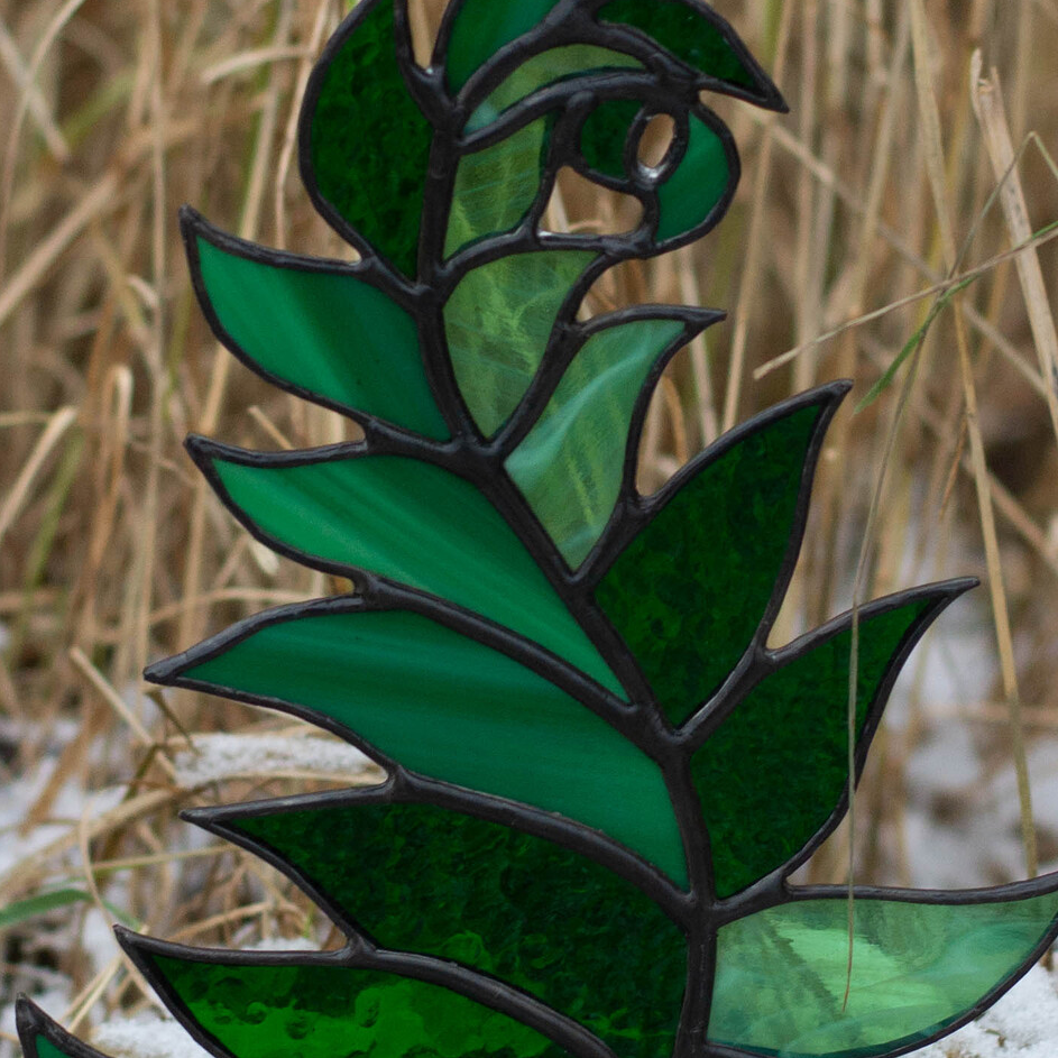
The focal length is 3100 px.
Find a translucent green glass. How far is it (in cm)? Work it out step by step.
Pixel: (452, 717)
Opposite edges: (245, 634), (677, 822)
Apparent size = sqrt((677 - 245)**2 + (822 - 634)**2) = 471 px
True size ~ 7.7 cm
Distance from the camera = focal length * true size / apparent size = 3100 * 7.7 / 471 = 50.7 cm
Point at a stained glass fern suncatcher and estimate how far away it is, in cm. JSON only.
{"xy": [549, 767], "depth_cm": 51.2}
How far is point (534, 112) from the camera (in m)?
0.495
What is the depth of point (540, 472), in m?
0.505
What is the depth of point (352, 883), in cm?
50.8
